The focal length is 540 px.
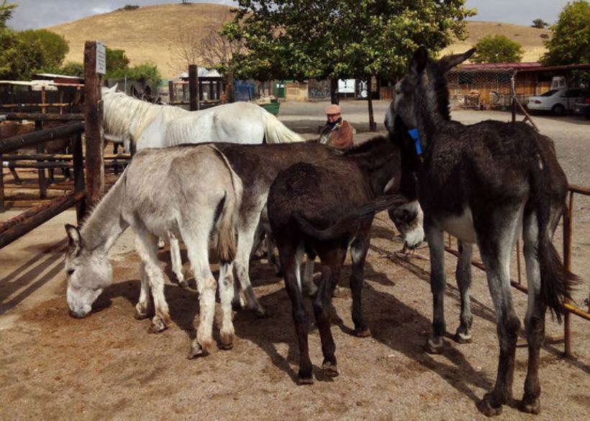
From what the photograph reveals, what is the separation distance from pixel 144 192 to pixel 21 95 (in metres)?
25.3

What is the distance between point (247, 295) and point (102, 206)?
1716mm

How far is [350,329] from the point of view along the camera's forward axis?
17.3 ft

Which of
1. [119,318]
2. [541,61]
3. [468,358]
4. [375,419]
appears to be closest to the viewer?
[375,419]

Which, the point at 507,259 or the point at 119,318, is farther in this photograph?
the point at 119,318

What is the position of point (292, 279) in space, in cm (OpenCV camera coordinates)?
(-2, 53, 416)

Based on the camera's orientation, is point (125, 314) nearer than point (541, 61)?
Yes

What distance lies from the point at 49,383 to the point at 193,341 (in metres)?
1.16

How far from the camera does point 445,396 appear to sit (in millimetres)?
4004

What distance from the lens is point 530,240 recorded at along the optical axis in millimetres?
3830

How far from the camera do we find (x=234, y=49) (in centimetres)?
3684

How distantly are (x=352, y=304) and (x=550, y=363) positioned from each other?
67.9 inches

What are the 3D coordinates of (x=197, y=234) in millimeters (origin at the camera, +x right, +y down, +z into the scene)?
(-857, 215, 4781)

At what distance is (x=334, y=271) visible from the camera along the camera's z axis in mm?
4191

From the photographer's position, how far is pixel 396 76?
26172 mm

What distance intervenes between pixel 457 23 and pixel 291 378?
22691mm

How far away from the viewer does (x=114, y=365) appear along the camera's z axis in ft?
14.9

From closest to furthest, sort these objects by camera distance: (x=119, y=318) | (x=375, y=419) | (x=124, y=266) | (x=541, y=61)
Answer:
1. (x=375, y=419)
2. (x=119, y=318)
3. (x=124, y=266)
4. (x=541, y=61)

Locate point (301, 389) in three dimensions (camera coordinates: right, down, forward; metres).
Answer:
(0.05, 1.35, 4.11)

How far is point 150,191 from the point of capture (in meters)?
4.93

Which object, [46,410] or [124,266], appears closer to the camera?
[46,410]

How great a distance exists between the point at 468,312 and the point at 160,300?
286 centimetres

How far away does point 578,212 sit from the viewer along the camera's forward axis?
983 centimetres
